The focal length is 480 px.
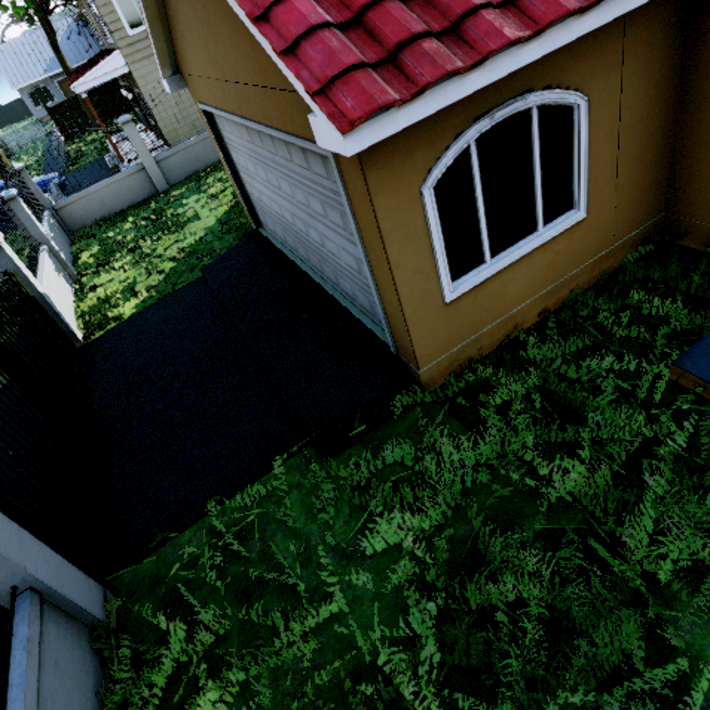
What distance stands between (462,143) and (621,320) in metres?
2.85

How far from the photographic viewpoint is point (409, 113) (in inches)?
126

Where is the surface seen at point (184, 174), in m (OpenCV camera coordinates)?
(-5.53, -5.87, 14.57)

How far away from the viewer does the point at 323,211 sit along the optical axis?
5.57 m

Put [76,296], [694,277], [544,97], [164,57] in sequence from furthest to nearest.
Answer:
[76,296]
[164,57]
[694,277]
[544,97]

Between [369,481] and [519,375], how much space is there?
6.56 ft

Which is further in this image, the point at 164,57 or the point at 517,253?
the point at 164,57

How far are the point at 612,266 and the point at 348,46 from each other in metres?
4.68

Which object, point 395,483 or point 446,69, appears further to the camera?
point 395,483

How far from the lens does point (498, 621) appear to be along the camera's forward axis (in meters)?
4.02

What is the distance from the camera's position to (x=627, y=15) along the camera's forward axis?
4342 mm

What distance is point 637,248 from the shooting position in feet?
20.8

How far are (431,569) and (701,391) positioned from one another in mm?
3069

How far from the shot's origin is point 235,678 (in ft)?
13.2

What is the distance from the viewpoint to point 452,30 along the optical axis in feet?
10.9

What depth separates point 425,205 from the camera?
4.27m

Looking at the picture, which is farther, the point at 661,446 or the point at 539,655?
the point at 661,446

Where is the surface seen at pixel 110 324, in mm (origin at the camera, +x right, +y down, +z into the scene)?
(-4938, -634, 9231)

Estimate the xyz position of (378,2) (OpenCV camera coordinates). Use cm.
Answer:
(16, -256, 323)

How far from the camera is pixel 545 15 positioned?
333 cm

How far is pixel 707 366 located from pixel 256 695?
4.96m

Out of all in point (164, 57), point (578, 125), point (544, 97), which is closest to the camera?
point (544, 97)

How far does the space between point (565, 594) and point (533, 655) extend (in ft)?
1.57
